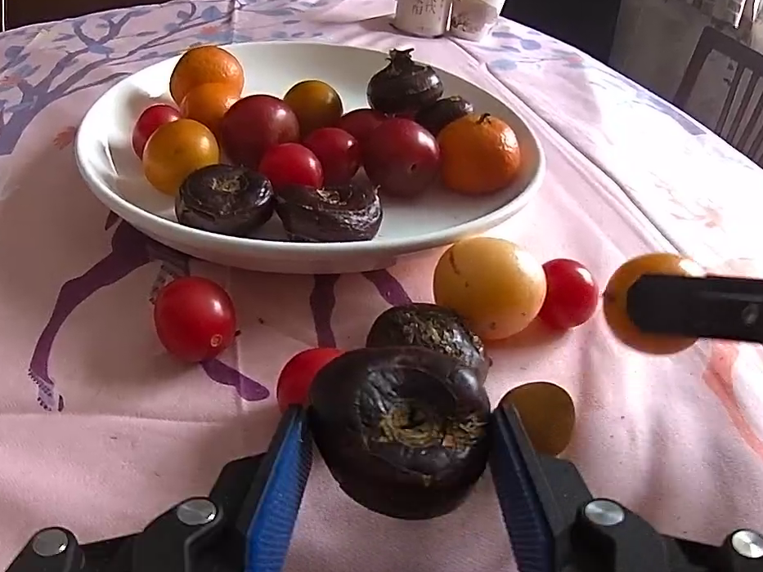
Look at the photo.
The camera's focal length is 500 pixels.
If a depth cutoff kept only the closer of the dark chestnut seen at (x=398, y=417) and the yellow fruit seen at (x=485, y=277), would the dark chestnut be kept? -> yes
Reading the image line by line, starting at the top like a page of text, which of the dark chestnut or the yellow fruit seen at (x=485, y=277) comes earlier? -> the yellow fruit
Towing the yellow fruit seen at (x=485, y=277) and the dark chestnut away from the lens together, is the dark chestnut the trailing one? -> yes
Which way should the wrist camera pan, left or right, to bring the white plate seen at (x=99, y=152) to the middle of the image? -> left
